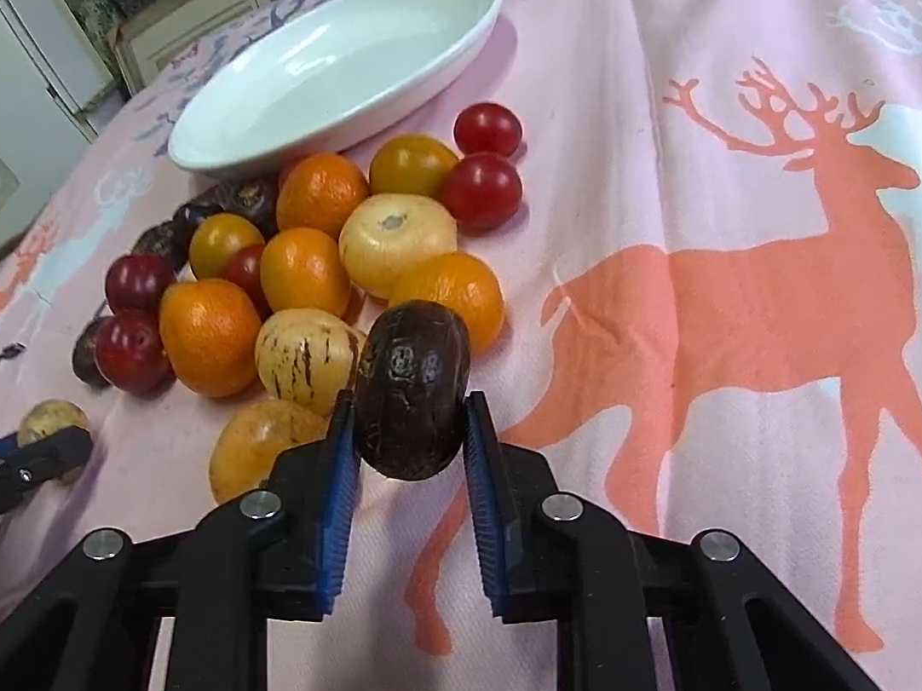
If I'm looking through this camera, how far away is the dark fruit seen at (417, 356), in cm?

It's about 10.6 cm away.

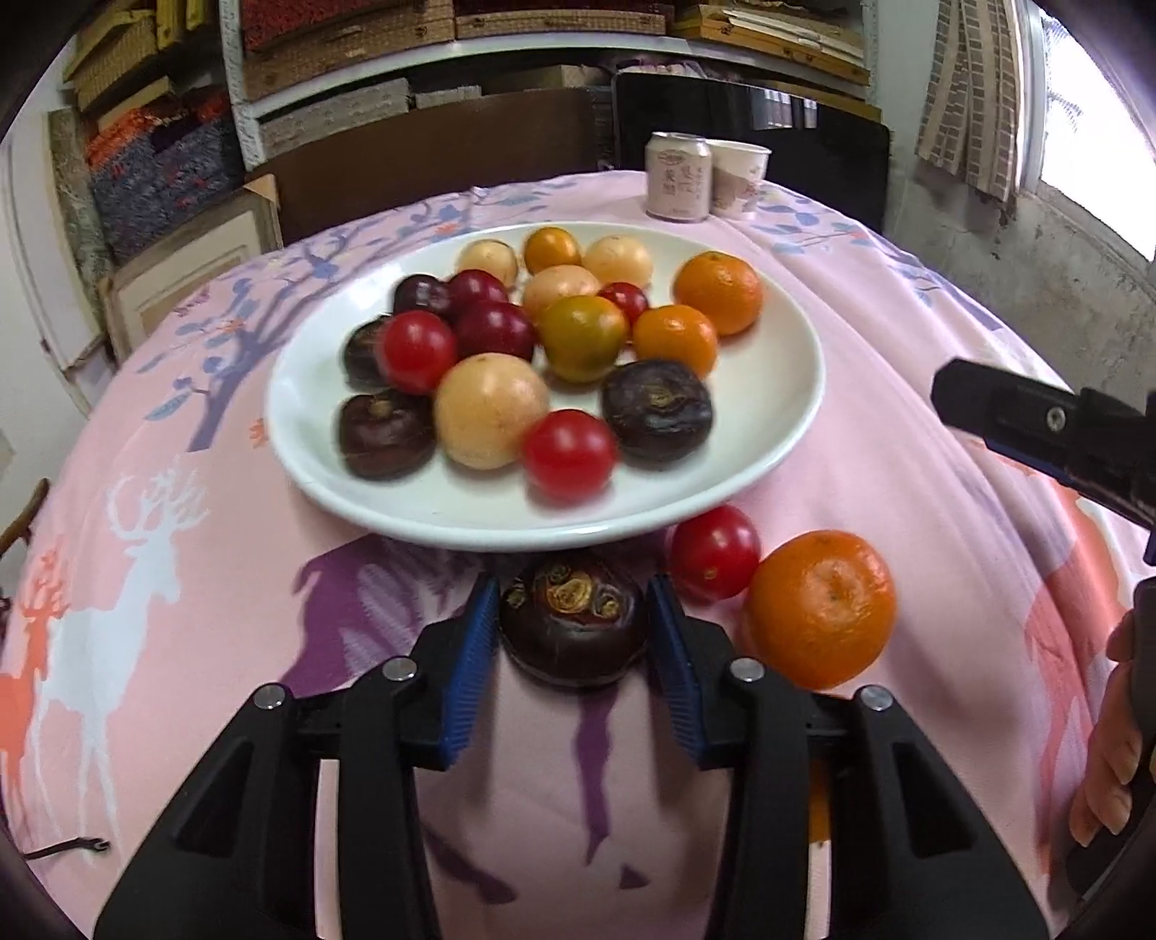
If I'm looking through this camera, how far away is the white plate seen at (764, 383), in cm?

It's about 18.0 cm away.

